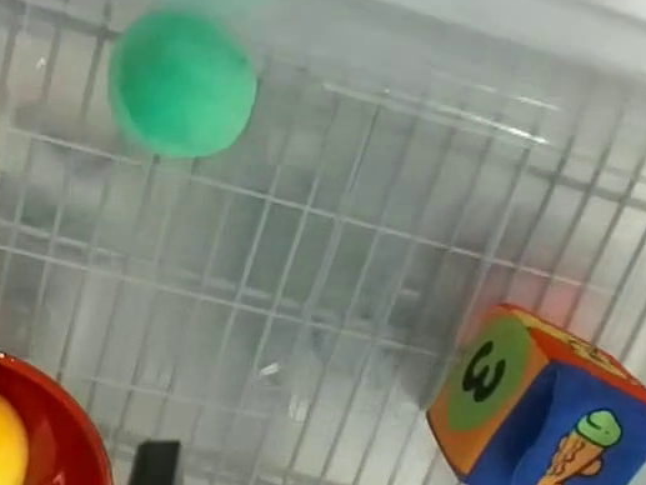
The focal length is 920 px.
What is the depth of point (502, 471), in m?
0.42
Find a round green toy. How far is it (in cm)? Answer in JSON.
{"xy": [183, 83], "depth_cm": 37.8}
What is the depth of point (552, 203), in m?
0.47
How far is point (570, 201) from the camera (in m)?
0.47
